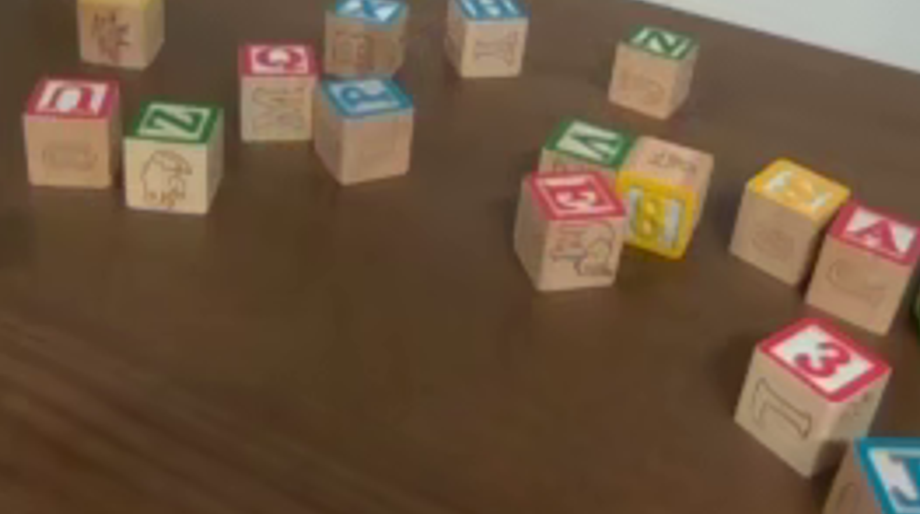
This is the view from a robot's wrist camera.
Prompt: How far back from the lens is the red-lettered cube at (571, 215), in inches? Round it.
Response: It's roughly 15in from the lens.

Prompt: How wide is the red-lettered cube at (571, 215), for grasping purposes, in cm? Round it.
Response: I'd put it at 4cm.

